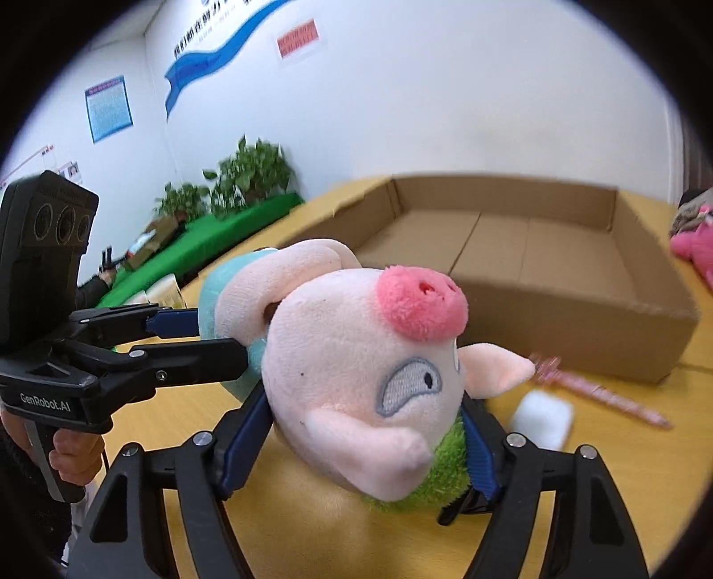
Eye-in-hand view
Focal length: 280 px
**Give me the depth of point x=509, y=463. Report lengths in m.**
Around 0.066 m.

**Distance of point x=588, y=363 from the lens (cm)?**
Around 14.4 cm.

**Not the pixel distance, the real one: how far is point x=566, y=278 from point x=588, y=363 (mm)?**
Around 172 mm.

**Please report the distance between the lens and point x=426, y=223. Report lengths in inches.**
Around 18.2 in.

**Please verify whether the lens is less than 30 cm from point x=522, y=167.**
No.

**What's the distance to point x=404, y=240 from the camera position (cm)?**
Around 42.5 cm.

